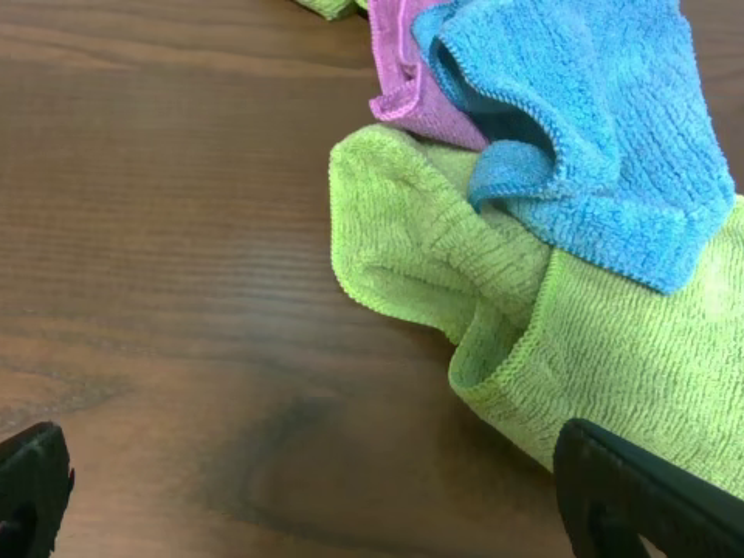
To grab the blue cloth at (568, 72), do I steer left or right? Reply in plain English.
Easy: right.
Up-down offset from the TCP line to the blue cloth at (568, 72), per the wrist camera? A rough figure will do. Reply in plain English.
Shift 6 cm up to line up.
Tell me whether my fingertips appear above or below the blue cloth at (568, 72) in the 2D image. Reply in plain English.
The fingertips appear below the blue cloth at (568, 72) in the 2D image.
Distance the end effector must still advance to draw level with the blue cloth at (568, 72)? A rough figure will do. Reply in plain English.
13 cm along the approach axis.
